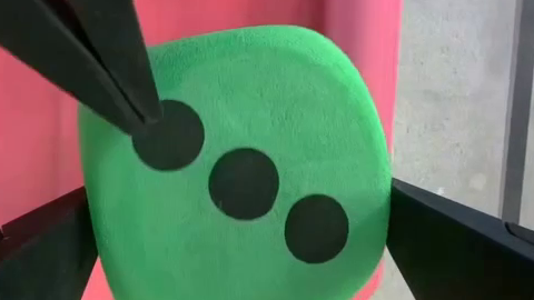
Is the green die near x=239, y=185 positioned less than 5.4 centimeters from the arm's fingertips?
yes

